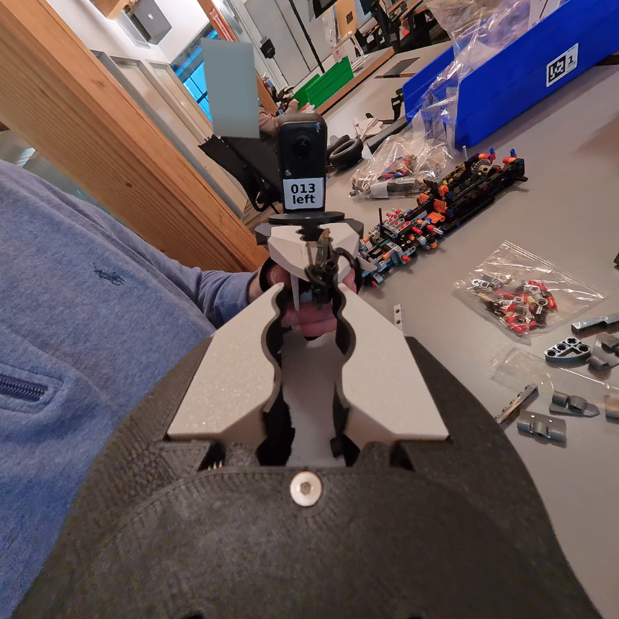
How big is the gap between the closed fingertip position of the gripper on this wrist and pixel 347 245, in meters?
0.038

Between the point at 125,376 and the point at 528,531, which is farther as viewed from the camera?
the point at 125,376

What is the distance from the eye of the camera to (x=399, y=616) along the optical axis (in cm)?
3.6

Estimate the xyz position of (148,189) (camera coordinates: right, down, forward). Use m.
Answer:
(-0.369, -0.275, 0.595)

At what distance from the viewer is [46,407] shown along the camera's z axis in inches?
6.94

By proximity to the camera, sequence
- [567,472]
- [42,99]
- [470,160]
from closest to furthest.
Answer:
[567,472] → [470,160] → [42,99]

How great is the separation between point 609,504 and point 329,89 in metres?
2.022

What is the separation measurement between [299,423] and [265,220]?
3.597m

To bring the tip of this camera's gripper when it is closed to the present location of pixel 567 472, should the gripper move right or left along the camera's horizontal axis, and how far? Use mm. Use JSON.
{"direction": "right", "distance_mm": 159}

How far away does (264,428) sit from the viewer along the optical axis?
0.071 meters

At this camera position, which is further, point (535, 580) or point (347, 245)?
point (347, 245)

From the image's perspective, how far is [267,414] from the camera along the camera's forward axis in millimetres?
69

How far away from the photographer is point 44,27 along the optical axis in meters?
0.468

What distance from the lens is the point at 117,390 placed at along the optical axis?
215mm

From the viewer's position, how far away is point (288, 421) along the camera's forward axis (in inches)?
11.87

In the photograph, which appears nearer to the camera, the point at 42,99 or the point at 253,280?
the point at 253,280

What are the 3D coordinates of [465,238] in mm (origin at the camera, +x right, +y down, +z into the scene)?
(194, -89, 324)

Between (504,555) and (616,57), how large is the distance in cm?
65.2

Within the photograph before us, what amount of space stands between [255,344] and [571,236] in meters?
0.325

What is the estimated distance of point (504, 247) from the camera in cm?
27.0

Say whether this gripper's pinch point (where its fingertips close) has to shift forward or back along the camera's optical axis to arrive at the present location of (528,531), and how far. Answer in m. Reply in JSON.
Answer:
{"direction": "back", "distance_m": 0.105}

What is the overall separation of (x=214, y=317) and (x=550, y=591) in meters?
0.377

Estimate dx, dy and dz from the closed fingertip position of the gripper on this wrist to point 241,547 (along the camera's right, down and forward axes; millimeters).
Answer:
(-11, 54, -110)

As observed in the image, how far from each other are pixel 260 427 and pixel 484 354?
9.12 inches

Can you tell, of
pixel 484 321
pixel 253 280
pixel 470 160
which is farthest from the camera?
pixel 470 160

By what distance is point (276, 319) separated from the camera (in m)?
0.102

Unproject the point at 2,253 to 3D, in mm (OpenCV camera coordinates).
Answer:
(-250, -46, 211)
